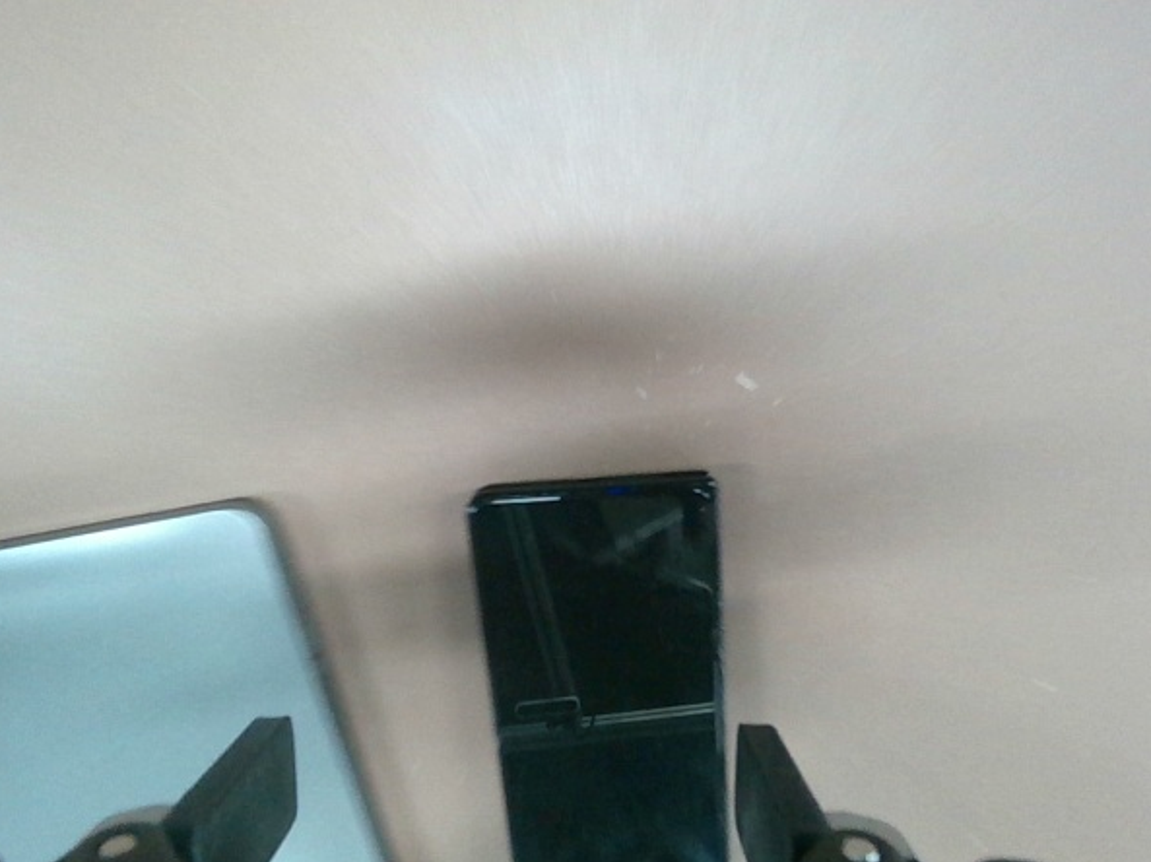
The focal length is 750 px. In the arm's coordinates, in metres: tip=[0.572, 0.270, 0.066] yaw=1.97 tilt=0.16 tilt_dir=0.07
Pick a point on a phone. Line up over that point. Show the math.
Phone: at (596, 571)
Going straight down, the gripper lands at: (545, 614)
Gap right in the image ≈ 0.015 m
Gap up in the image ≈ 0.013 m
Image right, in the arm's axes = (cos(yaw), sin(yaw)) = (cos(1.97), sin(1.97)) = (-0.389, 0.921)
Image up, in the arm's axes = (-sin(yaw), cos(yaw)) = (-0.921, -0.389)
Move = gap right × image right + gap up × image up = 0.015 × (-0.389, 0.921) + 0.013 × (-0.921, -0.389) = (-0.018, 0.009) m
Goal = tip + move = (0.572, 0.270) + (-0.018, 0.009) = (0.554, 0.279) m
Length of the move = √((-0.018)² + 0.009²) = 0.02012 m
Lined up already (within 0.02 m)? 0.02012 ≥ 0.02, so no
